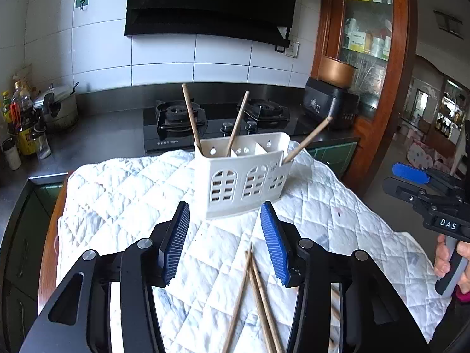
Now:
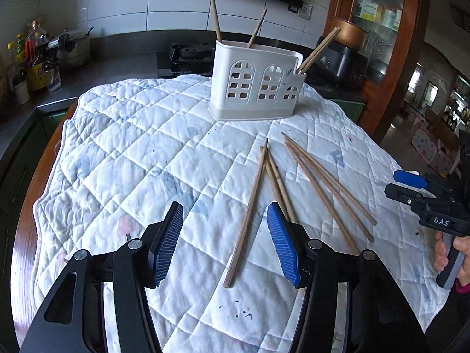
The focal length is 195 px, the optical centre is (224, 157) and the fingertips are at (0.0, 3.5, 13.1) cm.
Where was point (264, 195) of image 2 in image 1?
[247, 303]
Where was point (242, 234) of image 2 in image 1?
[227, 340]
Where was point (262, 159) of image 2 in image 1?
[246, 266]
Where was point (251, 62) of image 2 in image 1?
[232, 169]
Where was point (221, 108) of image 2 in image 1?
[206, 211]
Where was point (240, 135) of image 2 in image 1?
[226, 239]
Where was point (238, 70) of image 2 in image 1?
[219, 178]
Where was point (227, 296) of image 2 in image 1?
out of view
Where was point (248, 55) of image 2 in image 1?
[229, 163]
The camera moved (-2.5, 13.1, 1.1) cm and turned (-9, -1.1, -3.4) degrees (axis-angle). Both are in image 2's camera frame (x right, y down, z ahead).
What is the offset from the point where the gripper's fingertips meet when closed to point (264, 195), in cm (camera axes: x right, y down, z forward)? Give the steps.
Match in image 1: (247, 303)
Lens distortion: too large to triangulate
Depth ≈ 24.4 cm
Right of the camera ≈ 5.1 cm
Down from the camera ≈ 5.0 cm
From the fingertips = (right, down, depth) - fingertips = (5.1, 5.0, 24.4) - (0.0, 3.5, 13.1) = (5.1, 1.5, 11.3) cm
Between the fingers? no
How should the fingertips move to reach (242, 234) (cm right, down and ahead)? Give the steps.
Match in image 1: (227, 340)
Lens distortion: too large to triangulate
Depth ≈ 19.3 cm
Right of the camera ≈ 1.9 cm
Down from the camera ≈ 8.2 cm
From the fingertips = (right, down, depth) - fingertips = (1.9, 8.2, 19.3) - (0.0, 3.5, 13.1) = (1.9, 4.7, 6.2) cm
Between the fingers? no
